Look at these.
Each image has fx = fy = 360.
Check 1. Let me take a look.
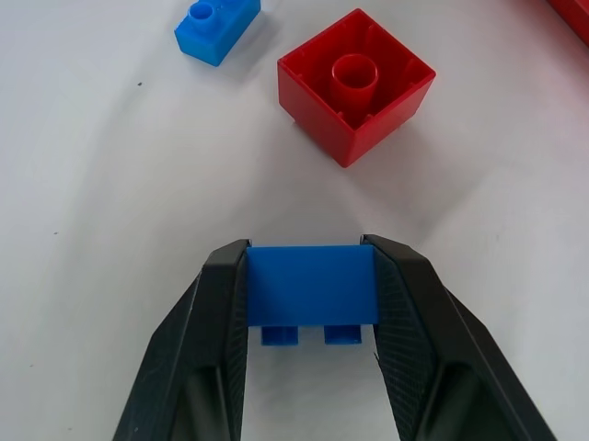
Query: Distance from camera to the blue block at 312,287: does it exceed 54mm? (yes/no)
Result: yes
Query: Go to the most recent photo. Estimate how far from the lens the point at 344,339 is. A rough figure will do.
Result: Looks like 85mm.
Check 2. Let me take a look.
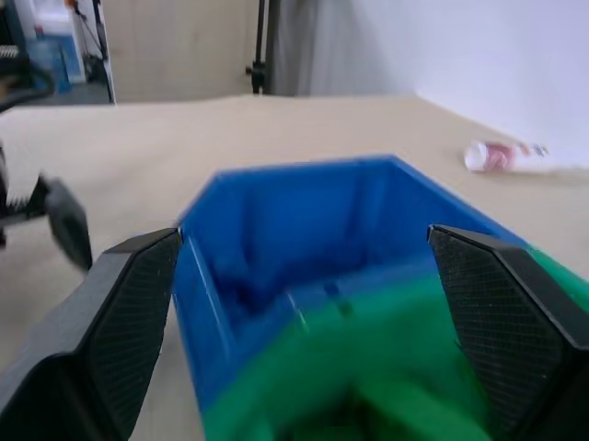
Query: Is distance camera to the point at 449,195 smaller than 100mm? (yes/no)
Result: no
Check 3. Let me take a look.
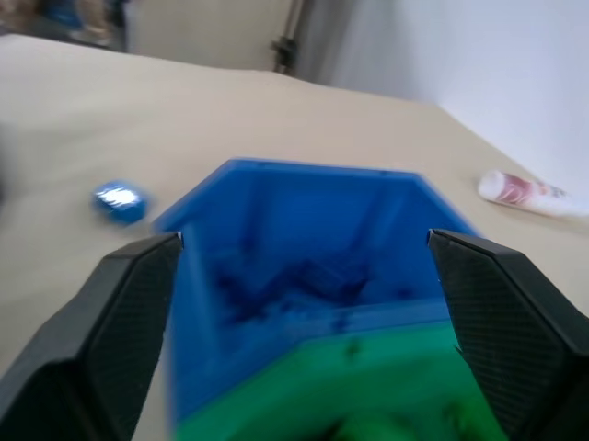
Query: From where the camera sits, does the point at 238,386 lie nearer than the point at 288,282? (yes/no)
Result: yes
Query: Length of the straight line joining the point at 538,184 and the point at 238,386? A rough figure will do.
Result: ~516mm
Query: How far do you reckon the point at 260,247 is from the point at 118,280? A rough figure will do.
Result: Close to 181mm.
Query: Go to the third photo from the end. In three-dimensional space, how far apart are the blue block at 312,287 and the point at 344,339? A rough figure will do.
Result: Around 14mm.
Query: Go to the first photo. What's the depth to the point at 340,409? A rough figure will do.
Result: It's about 88mm away.
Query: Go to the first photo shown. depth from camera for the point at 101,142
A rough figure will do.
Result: 123mm or so.
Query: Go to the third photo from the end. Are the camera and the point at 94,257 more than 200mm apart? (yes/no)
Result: no
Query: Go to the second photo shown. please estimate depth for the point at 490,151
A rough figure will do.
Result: Somewhere near 504mm.
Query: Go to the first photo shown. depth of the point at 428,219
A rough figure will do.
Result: 111mm, roughly.
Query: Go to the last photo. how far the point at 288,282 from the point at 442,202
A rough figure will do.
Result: 120mm
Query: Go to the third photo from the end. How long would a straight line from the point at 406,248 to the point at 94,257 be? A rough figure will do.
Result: My estimate is 90mm.
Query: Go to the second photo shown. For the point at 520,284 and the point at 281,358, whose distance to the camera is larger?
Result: My answer is the point at 281,358.
